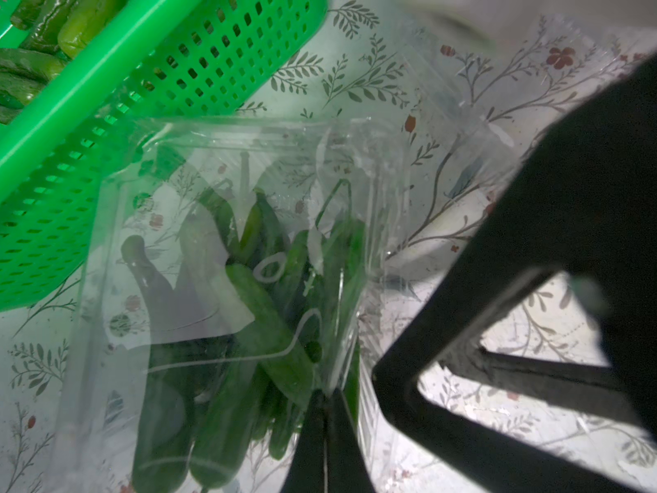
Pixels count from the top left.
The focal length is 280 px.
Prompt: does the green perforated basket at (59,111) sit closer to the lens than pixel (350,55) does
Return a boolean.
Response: True

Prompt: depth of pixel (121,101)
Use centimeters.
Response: 11.8

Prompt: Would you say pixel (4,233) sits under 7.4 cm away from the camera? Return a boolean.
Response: False

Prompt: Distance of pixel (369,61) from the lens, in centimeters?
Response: 18.2

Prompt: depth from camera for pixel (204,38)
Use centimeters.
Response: 12.5

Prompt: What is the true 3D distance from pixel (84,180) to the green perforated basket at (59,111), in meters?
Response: 0.059

